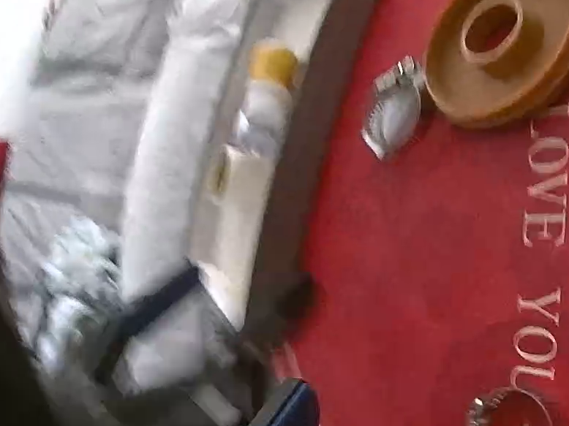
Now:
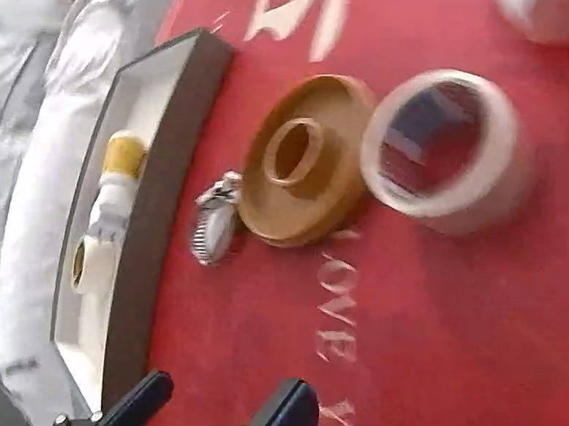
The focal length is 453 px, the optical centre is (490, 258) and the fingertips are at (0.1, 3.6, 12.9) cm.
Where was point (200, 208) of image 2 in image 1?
[376, 99]
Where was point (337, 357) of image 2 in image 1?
[545, 242]
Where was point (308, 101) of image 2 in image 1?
out of view
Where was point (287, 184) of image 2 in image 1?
[484, 63]
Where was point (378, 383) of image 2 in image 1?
out of view
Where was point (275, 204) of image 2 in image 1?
[469, 86]
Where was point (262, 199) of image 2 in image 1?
[452, 83]
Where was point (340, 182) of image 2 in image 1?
[546, 58]
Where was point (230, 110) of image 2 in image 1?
[397, 13]
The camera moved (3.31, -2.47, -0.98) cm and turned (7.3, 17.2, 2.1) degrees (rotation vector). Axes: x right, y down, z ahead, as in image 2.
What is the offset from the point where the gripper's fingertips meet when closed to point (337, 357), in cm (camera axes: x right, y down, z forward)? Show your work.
Same point in image 1: (545, 242)
Lens distortion: too large to triangulate
Depth by eye ≈ 17.6 cm
Right of the camera ≈ -6.3 cm
Down from the camera ≈ 4.1 cm
From the fingertips = (right, down, depth) - fingertips = (-6.3, 4.1, 17.6) - (0.1, 3.6, 12.9) = (-6.4, 0.5, 4.7) cm
Between the fingers? no
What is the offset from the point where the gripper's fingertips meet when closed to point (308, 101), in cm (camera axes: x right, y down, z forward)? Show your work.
Same point in image 1: out of view, so can't triangulate
Depth by eye ≈ 20.1 cm
Right of the camera ≈ -9.0 cm
Down from the camera ≈ -7.8 cm
From the fingertips = (right, down, depth) - fingertips = (-9.0, -7.8, 20.1) - (0.1, 3.6, 12.9) = (-9.1, -11.4, 7.2) cm
Between the fingers? no
